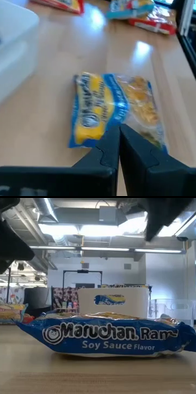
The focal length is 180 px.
The gap between the jaw tips and the packet at (110, 109) is about 10.5 centimetres.
